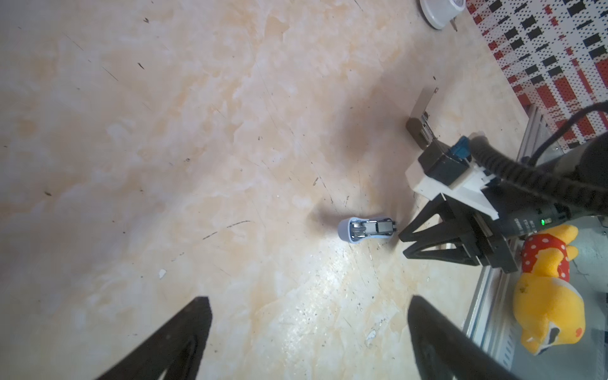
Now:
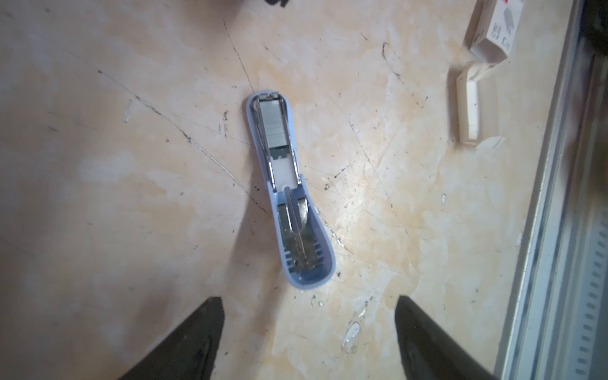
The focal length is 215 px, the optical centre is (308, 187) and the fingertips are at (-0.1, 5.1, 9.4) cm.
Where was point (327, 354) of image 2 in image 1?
[357, 341]
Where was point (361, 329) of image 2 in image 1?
[376, 335]
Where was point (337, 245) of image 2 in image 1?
[375, 281]
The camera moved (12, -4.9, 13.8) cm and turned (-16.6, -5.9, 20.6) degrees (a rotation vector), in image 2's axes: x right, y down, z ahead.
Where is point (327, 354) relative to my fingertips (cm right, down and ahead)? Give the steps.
Match in image 1: (357, 341)
Lens distortion: small
With the camera's turn undone = (357, 341) rotated by (16.6, 5.9, -20.6) degrees = (409, 239)
Disparity in y = 239 - 354 = -115 px
Pixels from centre = 239 - 187 = 52 px
Depth = (focal length * move down - pixels from centre * move ahead) / disparity = (215 * (-4.9) - 52 * 13.8) / (-115) = (-1053.5 - 717.6) / (-115) = -1771.1 / (-115) = 15.4 cm
Right of the camera: about 1.3 cm
Down from the camera: about 11.2 cm
Offset = (right, down, depth) - fingertips = (1.3, 11.2, 15.4) - (-0.1, 5.1, 9.4) = (1.4, 6.1, 6.0) cm
If I closed now, would that point be between the fingertips? no
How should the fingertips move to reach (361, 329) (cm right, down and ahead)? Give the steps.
Match in image 1: (376, 335)
Lens distortion: small
With the camera's turn undone = (376, 335) rotated by (16.6, 5.9, -20.6) degrees = (425, 229)
Disparity in y = 229 - 329 = -100 px
Pixels from centre = 229 - 187 = 42 px
Depth = (focal length * move down - pixels from centre * move ahead) / disparity = (215 * (-4.9) - 42 * 13.8) / (-100) = (-1053.5 - 579.6) / (-100) = -1633.1 / (-100) = 16.3 cm
Right of the camera: about 4.0 cm
Down from the camera: about 10.1 cm
Offset = (right, down, depth) - fingertips = (4.0, 10.1, 16.3) - (-0.1, 5.1, 9.4) = (4.1, 5.0, 6.9) cm
If I closed now, would that point be between the fingertips? no
